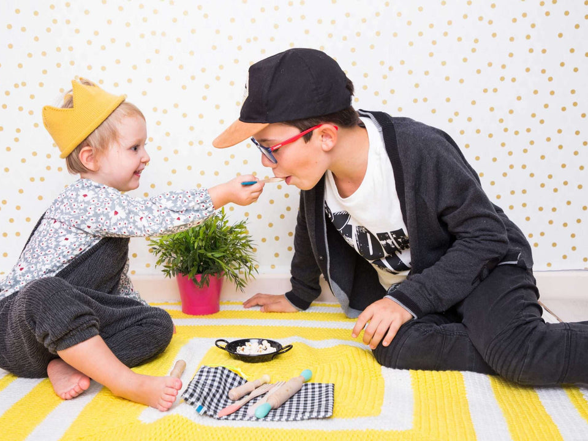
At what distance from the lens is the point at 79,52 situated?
155cm

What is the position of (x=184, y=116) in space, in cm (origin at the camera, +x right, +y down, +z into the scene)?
(-30, -28, 158)

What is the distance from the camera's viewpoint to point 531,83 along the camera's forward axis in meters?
1.56

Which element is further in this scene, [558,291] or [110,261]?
[558,291]

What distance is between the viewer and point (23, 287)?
3.43ft

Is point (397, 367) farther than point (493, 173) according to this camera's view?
No

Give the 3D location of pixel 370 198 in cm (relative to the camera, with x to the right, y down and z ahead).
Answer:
(16, -5, 122)

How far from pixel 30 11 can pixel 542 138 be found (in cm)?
141

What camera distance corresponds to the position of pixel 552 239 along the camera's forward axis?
1.63 m

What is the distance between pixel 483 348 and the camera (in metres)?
1.06

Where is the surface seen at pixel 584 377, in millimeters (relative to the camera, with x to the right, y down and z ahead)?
(484, 261, 979)

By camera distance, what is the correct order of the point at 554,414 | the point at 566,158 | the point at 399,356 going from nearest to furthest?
the point at 554,414, the point at 399,356, the point at 566,158

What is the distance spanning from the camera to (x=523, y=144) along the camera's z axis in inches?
62.4

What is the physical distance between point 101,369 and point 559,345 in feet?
2.54

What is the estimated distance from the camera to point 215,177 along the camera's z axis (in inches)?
63.0

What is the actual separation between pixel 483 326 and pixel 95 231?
29.5 inches

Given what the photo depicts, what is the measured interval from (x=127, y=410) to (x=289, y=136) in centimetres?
57

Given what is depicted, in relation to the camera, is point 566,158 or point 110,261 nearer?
point 110,261

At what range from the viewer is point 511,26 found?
1.54 meters

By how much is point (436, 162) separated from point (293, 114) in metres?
0.30

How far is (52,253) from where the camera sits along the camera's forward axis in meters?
1.10

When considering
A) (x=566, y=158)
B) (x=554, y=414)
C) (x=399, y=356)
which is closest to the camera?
(x=554, y=414)

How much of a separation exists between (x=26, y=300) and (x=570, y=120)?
1.40 m
